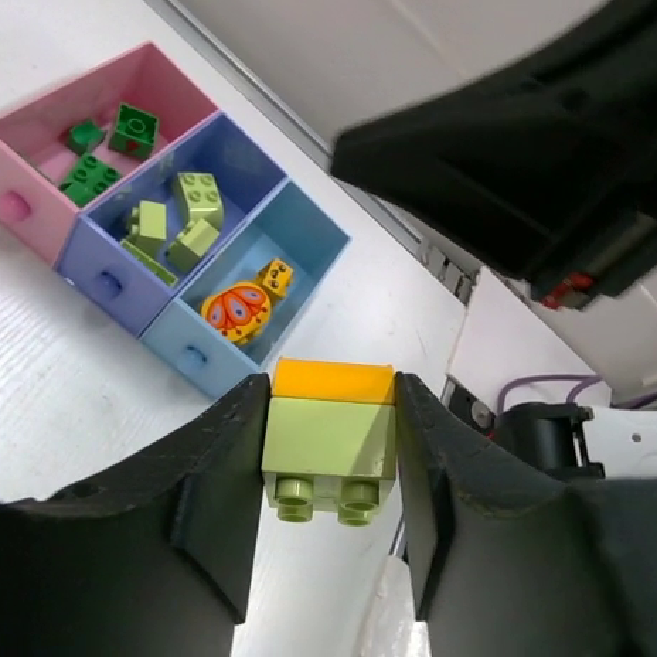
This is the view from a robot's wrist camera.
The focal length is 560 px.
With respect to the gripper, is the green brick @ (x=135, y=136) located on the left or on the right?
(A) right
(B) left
B

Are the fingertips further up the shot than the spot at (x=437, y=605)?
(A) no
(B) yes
B

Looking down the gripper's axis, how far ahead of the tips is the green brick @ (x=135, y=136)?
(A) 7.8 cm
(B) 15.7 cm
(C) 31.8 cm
C

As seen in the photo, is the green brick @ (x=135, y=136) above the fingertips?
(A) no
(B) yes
B

